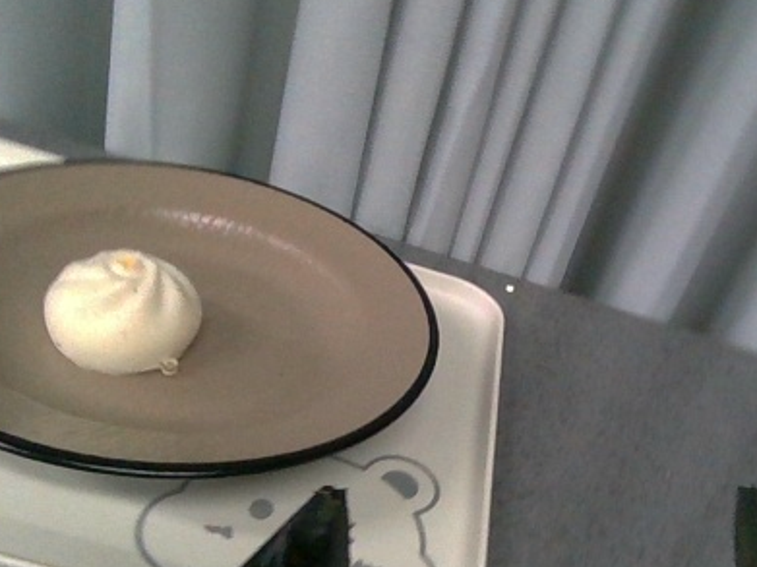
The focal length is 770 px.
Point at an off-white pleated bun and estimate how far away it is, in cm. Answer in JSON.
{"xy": [122, 308], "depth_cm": 29.5}
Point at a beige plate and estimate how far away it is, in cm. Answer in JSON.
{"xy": [293, 345], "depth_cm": 36.8}
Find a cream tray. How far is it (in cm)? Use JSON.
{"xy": [448, 444], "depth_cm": 36.5}
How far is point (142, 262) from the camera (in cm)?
31.2
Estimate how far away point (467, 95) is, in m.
0.453
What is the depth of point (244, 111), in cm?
51.3
